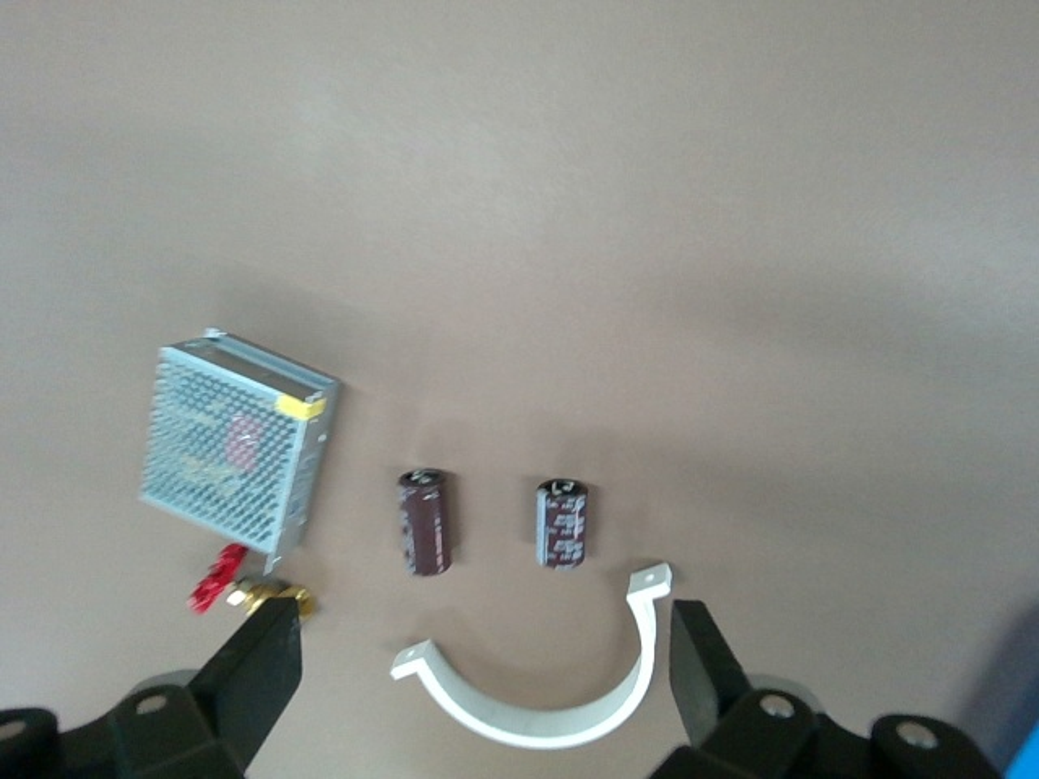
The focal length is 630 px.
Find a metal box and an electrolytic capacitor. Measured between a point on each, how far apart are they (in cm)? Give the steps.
Metal box: pixel (239, 413), depth ≈ 38.0 cm
Electrolytic capacitor: pixel (560, 495), depth ≈ 36.4 cm
Gap in the image plane ≈ 20.0 cm
Depth gap = 38.0 − 36.4 = 1.6 cm
Total distance = √(gap in the image plane² + depth gap²) = √(20.0² + 1.6²) = 20.1 cm
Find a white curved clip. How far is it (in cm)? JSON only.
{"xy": [528, 729], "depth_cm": 42.0}
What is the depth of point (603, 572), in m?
0.40
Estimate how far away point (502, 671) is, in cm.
43.3
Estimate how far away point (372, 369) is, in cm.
39.5
